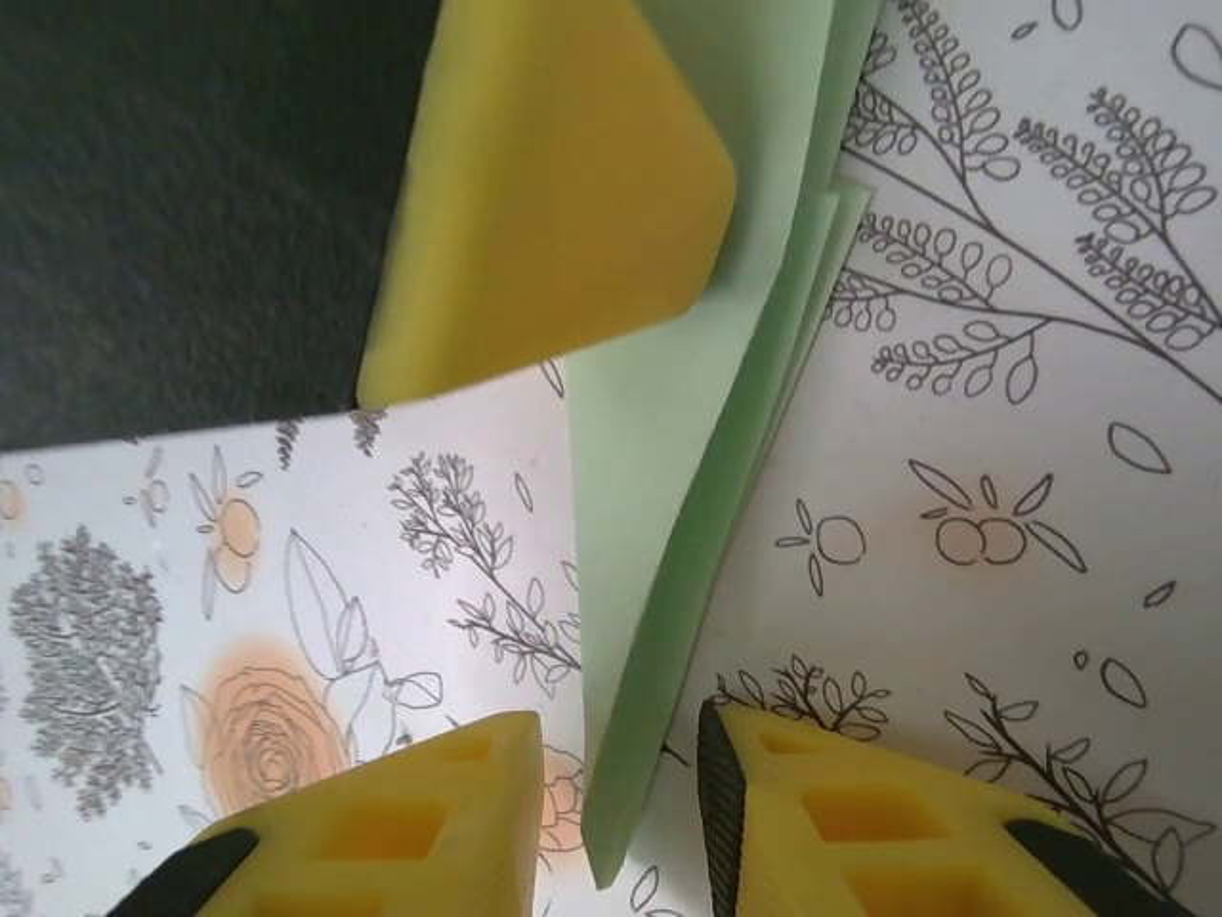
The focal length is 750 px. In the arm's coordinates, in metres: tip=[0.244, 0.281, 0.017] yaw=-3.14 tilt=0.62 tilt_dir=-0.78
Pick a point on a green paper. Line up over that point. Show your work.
Green paper: pixel (669, 621)
Where the gripper would land: (640, 730)
Offset right in the image: about 0.004 m
Offset up in the image: about 0.015 m
Image right, in the arm's axes = (cos(yaw), sin(yaw)) = (cos(-3.14), sin(-3.14)) = (-1.000, -0.002)
Image up, in the arm's axes = (-sin(yaw), cos(yaw)) = (0.002, -1.000)
Move = offset right * image right + offset up * image up = 0.004 * (-1.000, -0.002) + 0.015 * (0.002, -1.000) = (-0.004, -0.015) m
Goal = tip + move = (0.244, 0.281) + (-0.004, -0.015) = (0.240, 0.266) m
Length of the move = sqrt((-0.004)^2 + (-0.015)^2) = 0.016 m
Lined up before the move (within 0.02 m)? 0.016 < 0.02, so yes
